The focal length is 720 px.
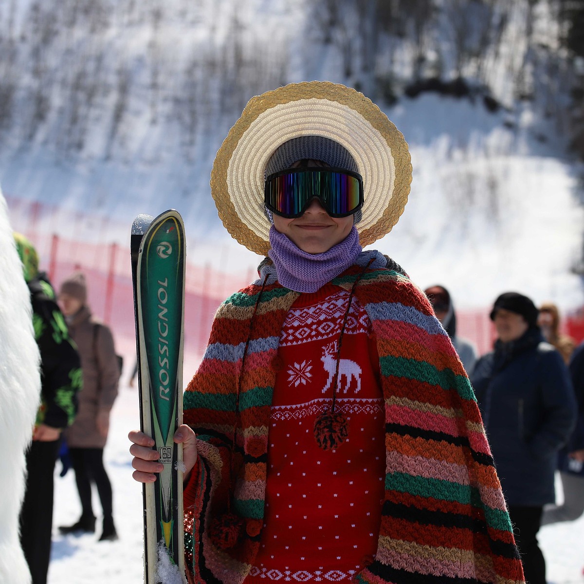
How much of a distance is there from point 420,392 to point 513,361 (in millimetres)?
2386

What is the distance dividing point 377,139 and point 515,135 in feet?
93.4

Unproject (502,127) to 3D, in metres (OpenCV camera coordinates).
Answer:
(8.45, -6.58, 28.83)

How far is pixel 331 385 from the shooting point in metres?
1.69

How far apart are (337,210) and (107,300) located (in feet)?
32.2

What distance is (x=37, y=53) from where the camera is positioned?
30625mm

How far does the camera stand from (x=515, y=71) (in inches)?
1344

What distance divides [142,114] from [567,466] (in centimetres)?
2574

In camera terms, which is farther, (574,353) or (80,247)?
(80,247)

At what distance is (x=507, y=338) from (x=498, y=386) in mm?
269

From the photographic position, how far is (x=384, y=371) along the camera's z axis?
1642mm

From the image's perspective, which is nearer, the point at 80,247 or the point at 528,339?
the point at 528,339

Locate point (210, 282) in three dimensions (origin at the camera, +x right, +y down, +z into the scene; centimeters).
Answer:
(-140, -17, 1240)

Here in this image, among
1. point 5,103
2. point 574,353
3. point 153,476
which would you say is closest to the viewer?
point 153,476

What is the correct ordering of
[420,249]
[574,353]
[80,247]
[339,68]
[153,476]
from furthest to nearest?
[339,68]
[420,249]
[80,247]
[574,353]
[153,476]

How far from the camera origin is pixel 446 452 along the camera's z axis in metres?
1.58

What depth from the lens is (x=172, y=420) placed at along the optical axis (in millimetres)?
1624

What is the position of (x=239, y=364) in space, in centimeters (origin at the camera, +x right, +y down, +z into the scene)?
(-13, 19, 183)

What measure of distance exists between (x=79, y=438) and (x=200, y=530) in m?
3.60

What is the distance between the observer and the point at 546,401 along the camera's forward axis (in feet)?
12.1

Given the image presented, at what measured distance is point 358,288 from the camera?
5.77ft

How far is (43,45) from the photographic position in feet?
102

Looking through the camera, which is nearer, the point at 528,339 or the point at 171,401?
the point at 171,401
